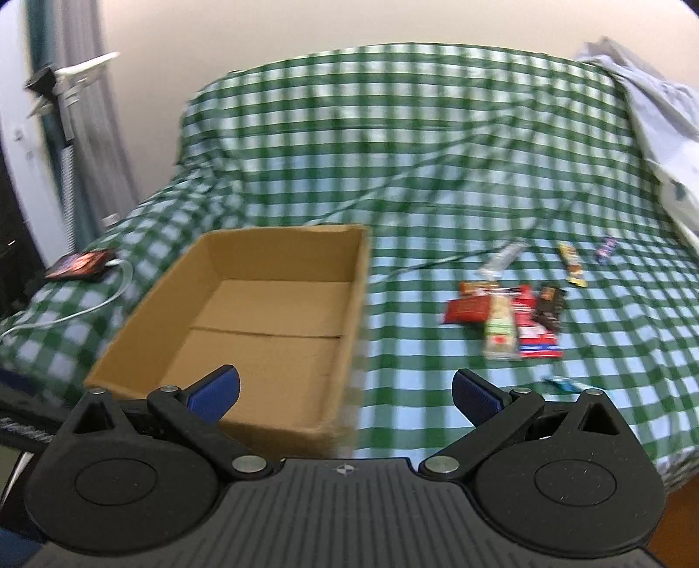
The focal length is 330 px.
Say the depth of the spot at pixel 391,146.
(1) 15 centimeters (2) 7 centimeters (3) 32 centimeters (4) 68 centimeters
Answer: 4
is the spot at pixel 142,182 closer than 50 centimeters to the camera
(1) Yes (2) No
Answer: 2
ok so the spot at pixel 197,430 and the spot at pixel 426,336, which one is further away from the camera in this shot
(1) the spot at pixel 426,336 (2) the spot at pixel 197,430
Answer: 1
